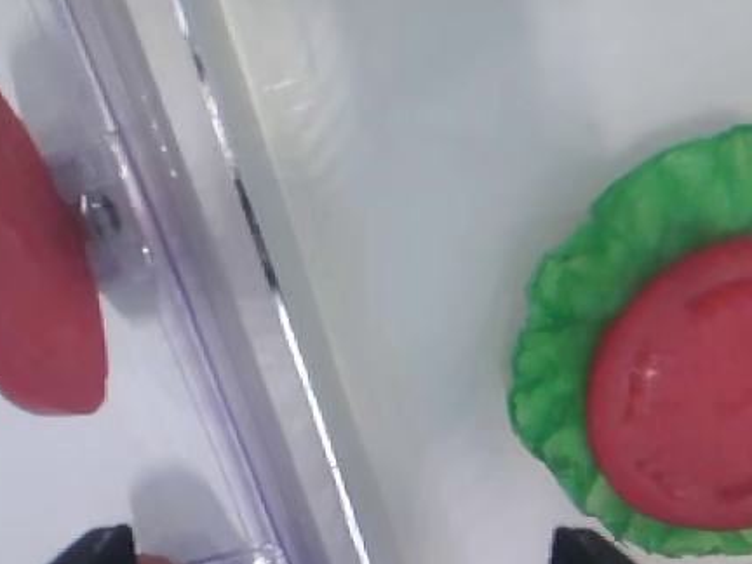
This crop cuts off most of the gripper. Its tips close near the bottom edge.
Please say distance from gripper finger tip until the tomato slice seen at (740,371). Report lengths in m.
0.152 meters
